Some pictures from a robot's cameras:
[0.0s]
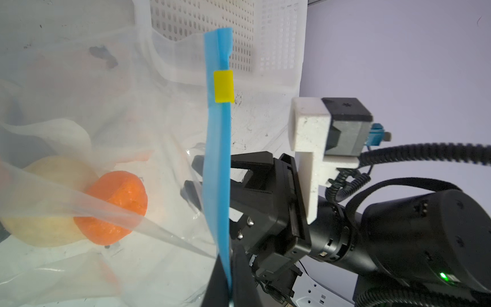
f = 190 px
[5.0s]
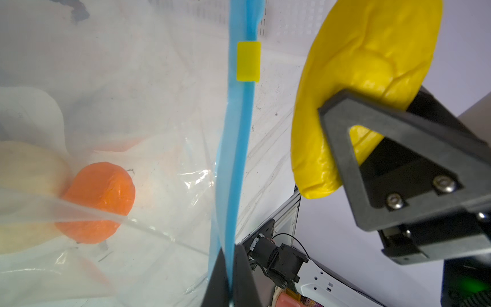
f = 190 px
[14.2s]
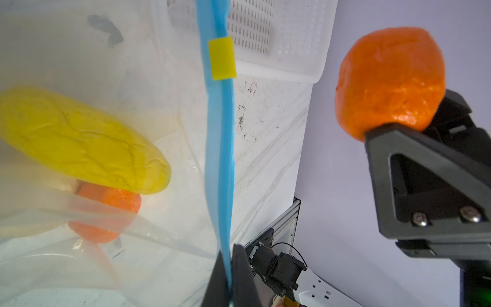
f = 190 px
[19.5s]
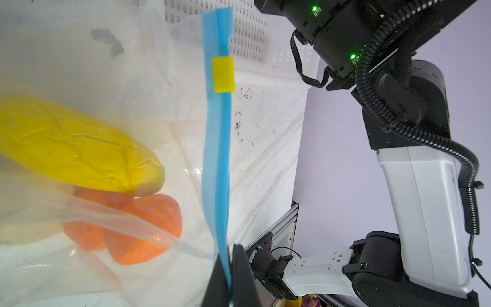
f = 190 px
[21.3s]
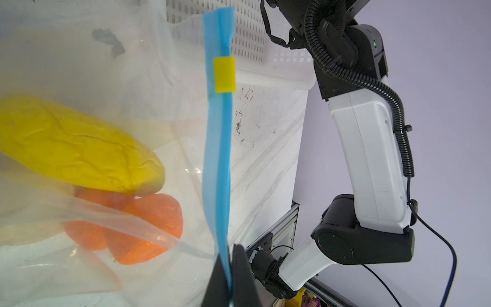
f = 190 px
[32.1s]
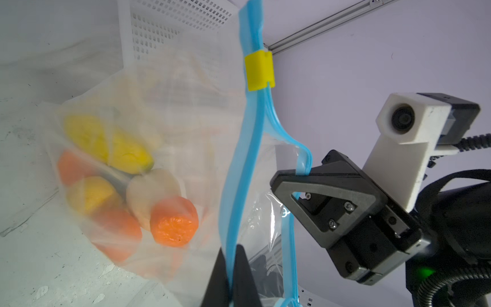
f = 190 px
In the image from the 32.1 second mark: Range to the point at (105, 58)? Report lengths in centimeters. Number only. 33.6
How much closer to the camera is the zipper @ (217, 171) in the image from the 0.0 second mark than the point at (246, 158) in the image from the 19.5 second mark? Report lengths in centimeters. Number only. 36.6
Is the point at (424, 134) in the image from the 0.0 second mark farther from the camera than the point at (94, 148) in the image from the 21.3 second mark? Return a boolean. true
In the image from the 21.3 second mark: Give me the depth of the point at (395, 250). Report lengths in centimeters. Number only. 24.8
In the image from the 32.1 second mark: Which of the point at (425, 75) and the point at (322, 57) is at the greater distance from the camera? point at (322, 57)
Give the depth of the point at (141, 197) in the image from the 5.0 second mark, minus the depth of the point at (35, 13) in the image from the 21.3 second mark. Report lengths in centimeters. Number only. 10.3
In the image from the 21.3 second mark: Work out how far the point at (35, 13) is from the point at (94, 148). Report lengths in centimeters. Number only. 13.2
